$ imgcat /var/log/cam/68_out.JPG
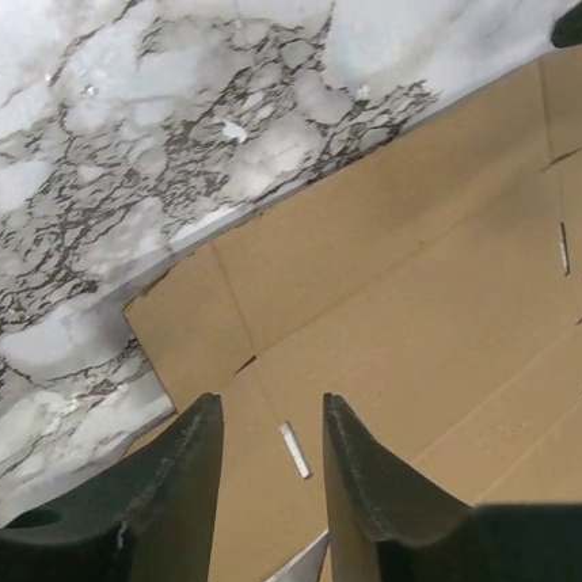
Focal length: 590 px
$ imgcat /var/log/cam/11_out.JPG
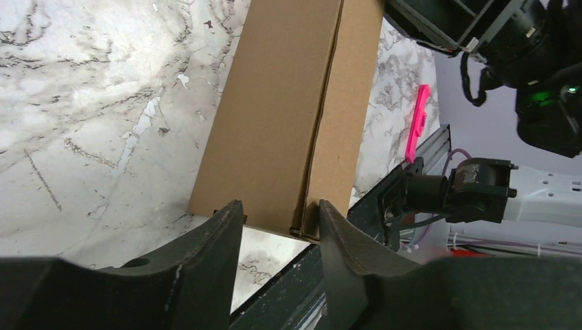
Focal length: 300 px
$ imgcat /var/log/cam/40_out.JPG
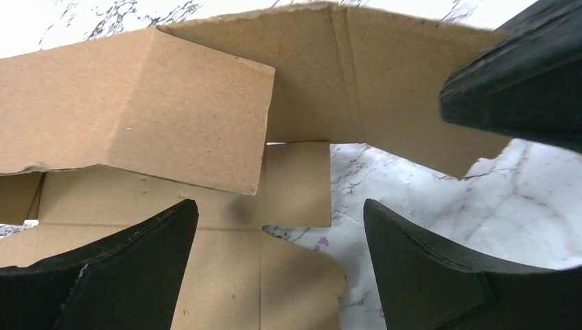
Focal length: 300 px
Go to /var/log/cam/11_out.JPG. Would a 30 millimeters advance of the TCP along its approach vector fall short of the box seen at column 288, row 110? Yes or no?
Yes.
